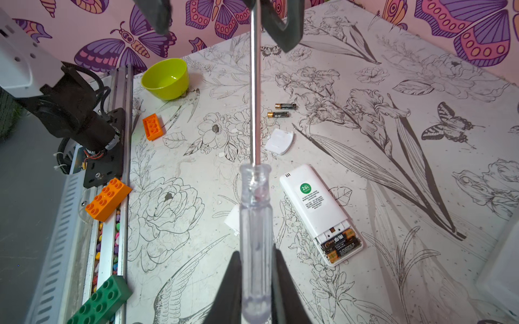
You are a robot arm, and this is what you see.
Does the cover have a width larger than 70 mm? (Y/N)
Answer: N.
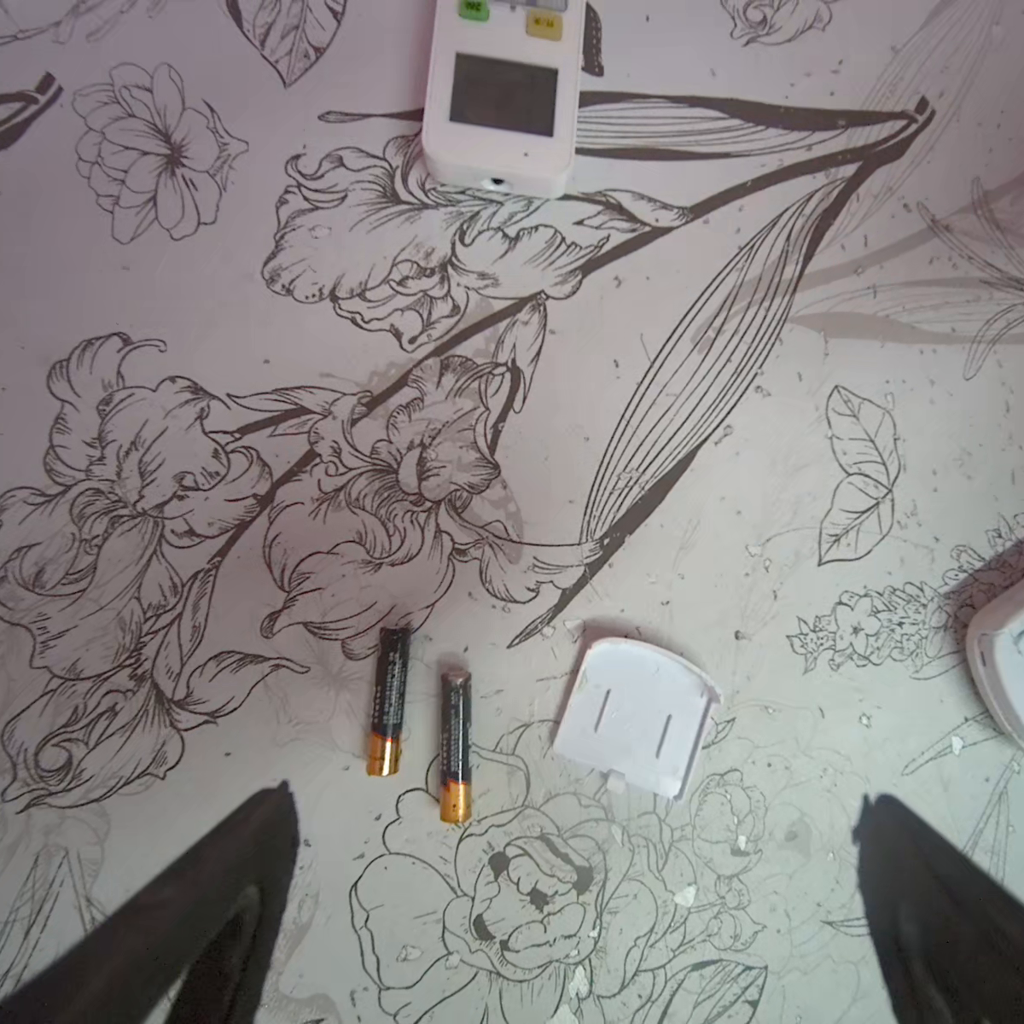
Does the loose white cover have a width larger than 27 mm? (Y/N)
Answer: Y.
